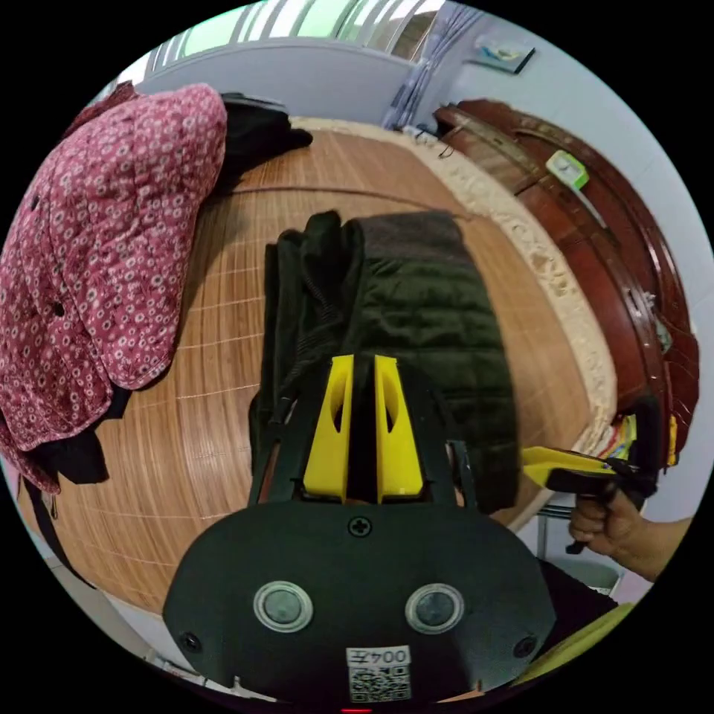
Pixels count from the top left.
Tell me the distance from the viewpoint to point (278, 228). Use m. 0.325 m
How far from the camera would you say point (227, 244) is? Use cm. 29.0 cm
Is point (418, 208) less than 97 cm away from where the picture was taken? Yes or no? yes
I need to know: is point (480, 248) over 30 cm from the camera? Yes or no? yes
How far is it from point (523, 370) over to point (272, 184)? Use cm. 71.3 cm
